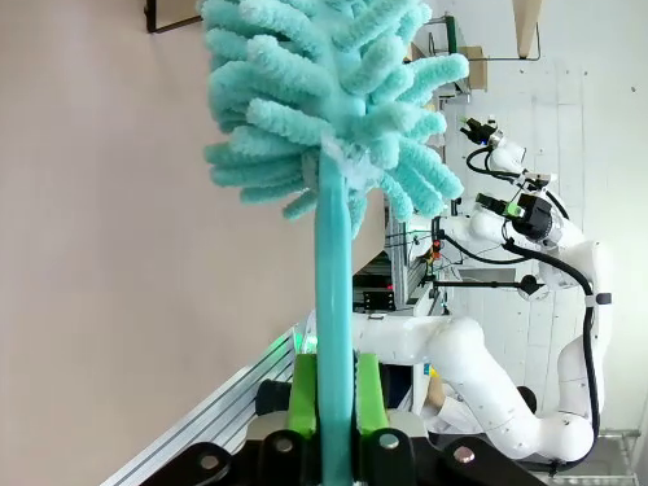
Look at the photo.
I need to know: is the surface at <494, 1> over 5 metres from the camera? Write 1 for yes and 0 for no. 0
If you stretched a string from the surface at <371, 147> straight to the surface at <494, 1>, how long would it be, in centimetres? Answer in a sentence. The distance of the surface at <371, 147> from the surface at <494, 1> is about 377.6 centimetres.
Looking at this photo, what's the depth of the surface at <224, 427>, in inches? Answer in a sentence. The surface at <224, 427> sits 29.5 inches from the camera.
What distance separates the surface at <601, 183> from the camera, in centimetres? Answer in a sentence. The surface at <601, 183> appears at a camera distance of 306.3 centimetres.
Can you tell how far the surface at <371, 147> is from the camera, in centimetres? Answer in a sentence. In this image, the depth of the surface at <371, 147> is roughly 11.8 centimetres.
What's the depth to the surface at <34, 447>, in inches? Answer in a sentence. Looking through the camera, the surface at <34, 447> is about 10.7 inches away.
